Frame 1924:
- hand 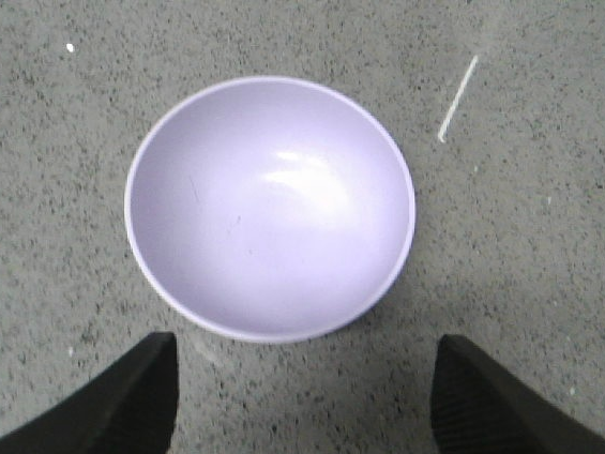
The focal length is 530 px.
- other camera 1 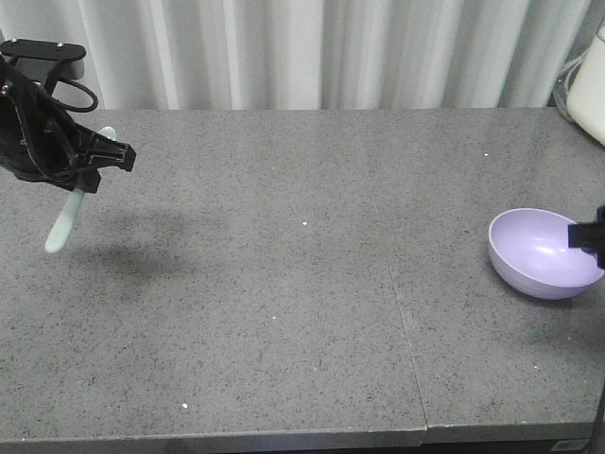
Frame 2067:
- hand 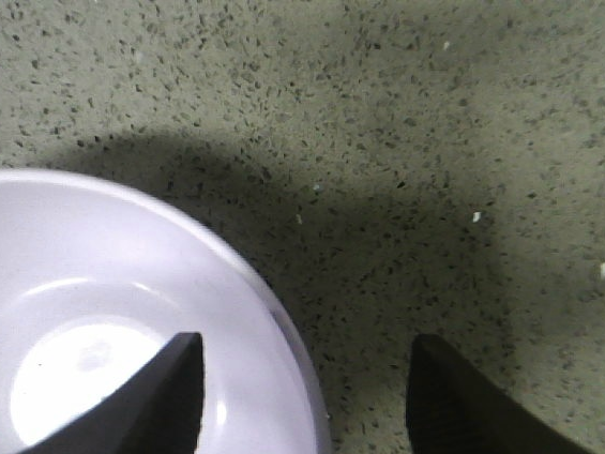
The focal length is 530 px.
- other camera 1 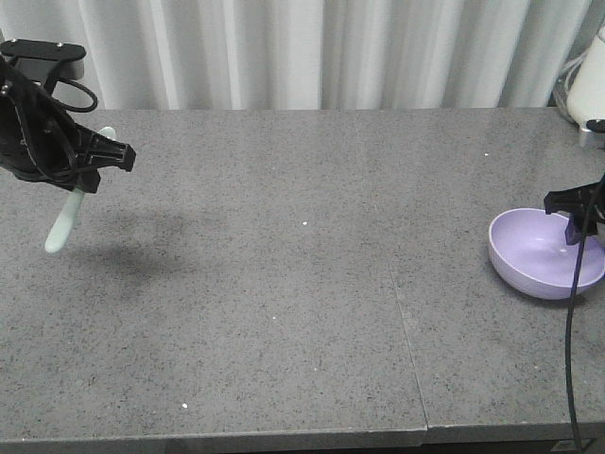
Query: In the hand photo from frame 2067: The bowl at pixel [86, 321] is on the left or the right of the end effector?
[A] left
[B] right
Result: [A] left
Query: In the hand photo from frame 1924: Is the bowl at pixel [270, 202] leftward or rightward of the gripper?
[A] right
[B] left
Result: [B] left
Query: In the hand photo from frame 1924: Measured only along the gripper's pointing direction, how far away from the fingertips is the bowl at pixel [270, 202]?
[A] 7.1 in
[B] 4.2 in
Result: [A] 7.1 in
